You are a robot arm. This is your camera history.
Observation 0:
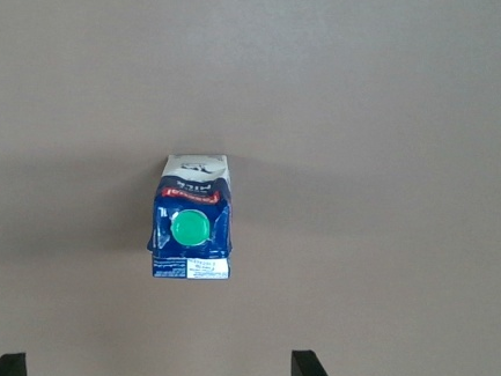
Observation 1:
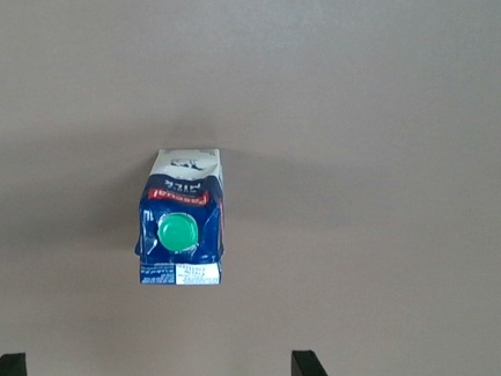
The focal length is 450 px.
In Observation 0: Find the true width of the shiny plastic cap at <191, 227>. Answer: For the shiny plastic cap at <191, 227>, the width is 35 mm.
